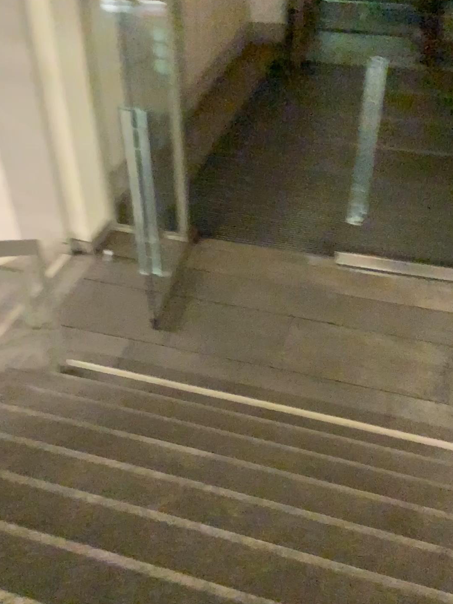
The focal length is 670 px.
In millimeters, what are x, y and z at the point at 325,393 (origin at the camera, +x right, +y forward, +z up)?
(610, 4134, -562)

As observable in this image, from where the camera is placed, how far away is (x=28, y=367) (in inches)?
156

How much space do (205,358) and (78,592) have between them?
2535 millimetres

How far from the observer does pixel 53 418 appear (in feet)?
10.7

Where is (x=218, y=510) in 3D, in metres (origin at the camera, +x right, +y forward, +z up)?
(-0.03, 2.58, -0.81)

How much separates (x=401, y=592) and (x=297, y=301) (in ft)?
9.69

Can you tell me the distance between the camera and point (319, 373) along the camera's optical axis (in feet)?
14.1

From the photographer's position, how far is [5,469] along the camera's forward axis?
8.74 ft

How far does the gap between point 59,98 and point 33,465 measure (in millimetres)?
2942

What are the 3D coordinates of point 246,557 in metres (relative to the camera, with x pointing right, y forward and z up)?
(0.07, 2.26, -0.87)

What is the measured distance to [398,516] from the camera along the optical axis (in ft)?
8.87

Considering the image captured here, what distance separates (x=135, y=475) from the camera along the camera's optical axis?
2.78 meters

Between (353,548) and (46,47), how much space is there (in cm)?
374

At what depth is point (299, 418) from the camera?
12.4 ft

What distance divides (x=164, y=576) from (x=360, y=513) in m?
0.98

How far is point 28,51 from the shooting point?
456cm

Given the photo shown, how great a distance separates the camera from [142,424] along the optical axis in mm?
3348

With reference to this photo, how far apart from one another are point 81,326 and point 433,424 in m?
2.43
